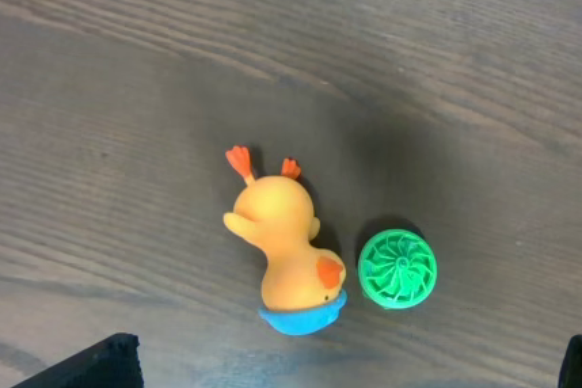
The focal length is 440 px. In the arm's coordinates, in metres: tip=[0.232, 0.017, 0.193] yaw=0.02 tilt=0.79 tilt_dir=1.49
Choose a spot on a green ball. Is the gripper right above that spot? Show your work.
Green ball: pixel (398, 265)
Where the gripper would land: (309, 354)
Error right in the image ≈ 0.053 m
Error up in the image ≈ 0.055 m
Image right, in the arm's axes = (cos(yaw), sin(yaw)) = (cos(0.02), sin(0.02)) = (1.000, 0.020)
Image up, in the arm's axes = (-sin(yaw), cos(yaw)) = (-0.020, 1.000)
Move = error right × image right + error up × image up = 0.053 × (1.000, 0.020) + 0.055 × (-0.020, 1.000) = (0.052, 0.056) m
New position = tip + move = (0.232, 0.017) + (0.052, 0.056) = (0.284, 0.073) m
Length of the move = √(0.052² + 0.056²) = 0.076 m
Lined up (within 0.02 m)? 0.076 ≥ 0.02, so no
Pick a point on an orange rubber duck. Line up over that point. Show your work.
Orange rubber duck: pixel (274, 221)
Where the gripper would land: (309, 354)
Error right in the image ≈ -0.025 m
Error up in the image ≈ 0.077 m
Image right, in the arm's axes = (cos(yaw), sin(yaw)) = (cos(0.02), sin(0.02)) = (1.000, 0.020)
Image up, in the arm's axes = (-sin(yaw), cos(yaw)) = (-0.020, 1.000)
Move = error right × image right + error up × image up = -0.025 × (1.000, 0.020) + 0.077 × (-0.020, 1.000) = (-0.027, 0.076) m
New position = tip + move = (0.232, 0.017) + (-0.027, 0.076) = (0.205, 0.093) m
Length of the move = √((-0.027)² + 0.076²) = 0.081 m
Lined up before moving (within 0.02 m)? 0.081 ≥ 0.02, so no
